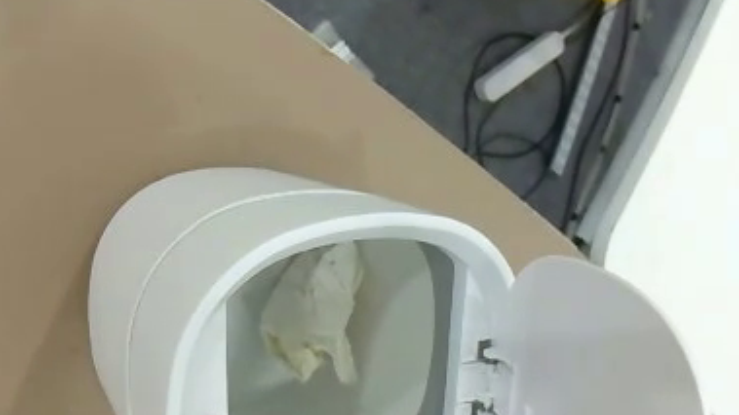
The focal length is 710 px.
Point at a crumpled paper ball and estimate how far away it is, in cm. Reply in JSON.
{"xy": [314, 312], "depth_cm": 32.9}
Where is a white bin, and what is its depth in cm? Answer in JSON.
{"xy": [151, 339], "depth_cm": 20.5}
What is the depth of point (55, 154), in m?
0.279
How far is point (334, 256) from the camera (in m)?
0.309
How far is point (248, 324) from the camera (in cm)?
33.3
